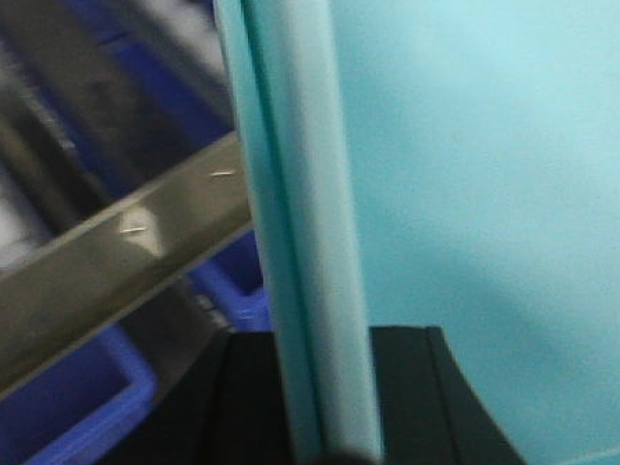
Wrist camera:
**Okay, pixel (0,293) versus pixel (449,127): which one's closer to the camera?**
Looks like pixel (449,127).

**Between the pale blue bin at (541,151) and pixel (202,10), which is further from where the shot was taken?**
The more distant is pixel (202,10).

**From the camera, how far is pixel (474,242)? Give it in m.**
Around 0.168m.

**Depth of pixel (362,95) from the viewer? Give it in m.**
0.149m or so.

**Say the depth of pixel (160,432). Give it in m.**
0.081m or so.

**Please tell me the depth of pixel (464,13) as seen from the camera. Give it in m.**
It's about 0.149m away.

